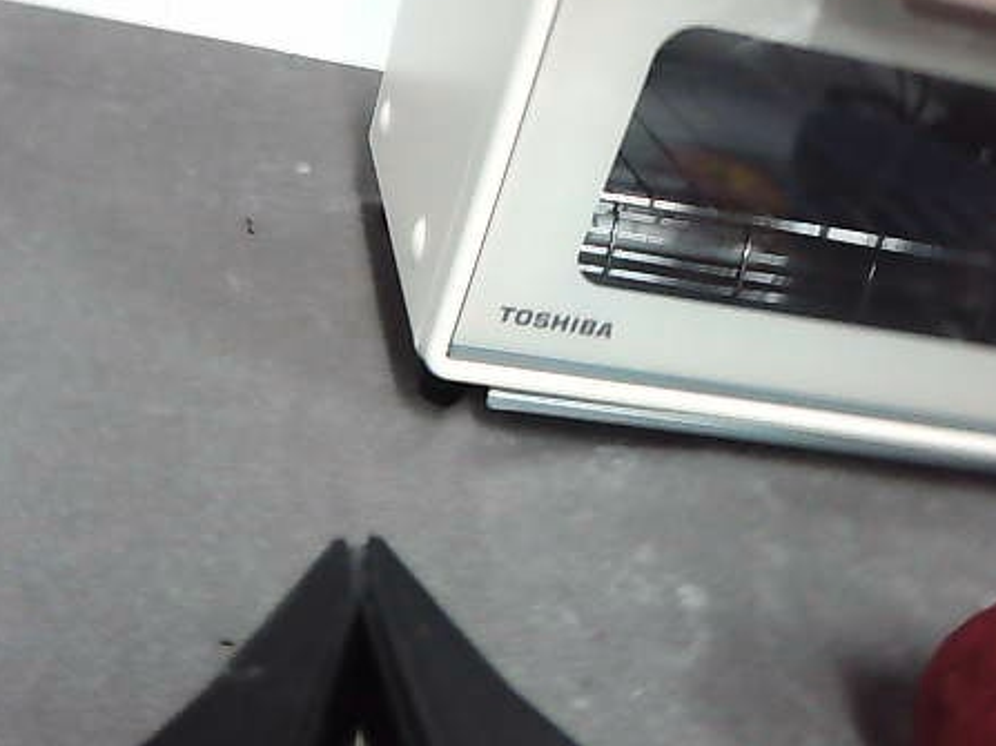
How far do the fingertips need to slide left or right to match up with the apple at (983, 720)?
15.5 cm to the right.
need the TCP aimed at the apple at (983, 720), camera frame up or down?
Down.
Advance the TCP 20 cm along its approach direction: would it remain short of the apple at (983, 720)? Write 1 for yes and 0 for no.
0
